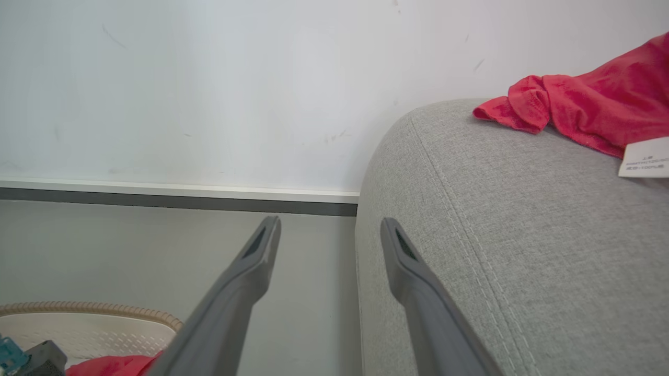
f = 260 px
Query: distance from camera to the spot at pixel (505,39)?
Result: 37.5 centimetres.
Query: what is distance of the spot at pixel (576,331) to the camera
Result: 10.3 centimetres.
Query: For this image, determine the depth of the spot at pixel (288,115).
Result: 46.3 centimetres.
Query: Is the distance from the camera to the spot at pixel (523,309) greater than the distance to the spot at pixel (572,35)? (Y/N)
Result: N.
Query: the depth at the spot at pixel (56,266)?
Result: 47.3 centimetres.
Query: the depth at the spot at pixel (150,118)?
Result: 46.8 centimetres.
